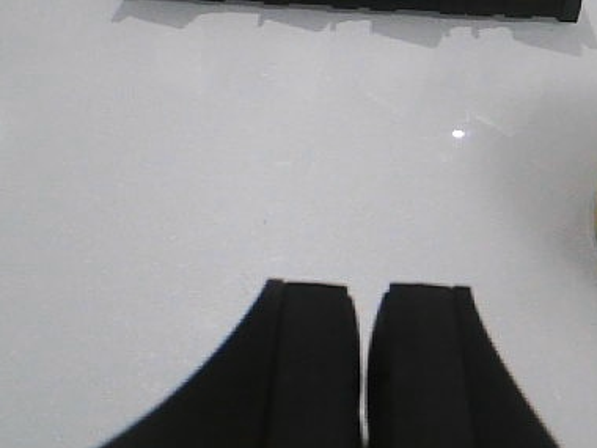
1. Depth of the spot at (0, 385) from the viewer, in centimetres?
38.9 centimetres.
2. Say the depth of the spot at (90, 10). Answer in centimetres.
66.1 centimetres.
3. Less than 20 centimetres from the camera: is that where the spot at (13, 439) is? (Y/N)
N.
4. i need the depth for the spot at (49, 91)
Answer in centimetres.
57.1 centimetres.
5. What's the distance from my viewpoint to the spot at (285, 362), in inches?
3.8 inches.
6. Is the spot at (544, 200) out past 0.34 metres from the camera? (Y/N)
Y.
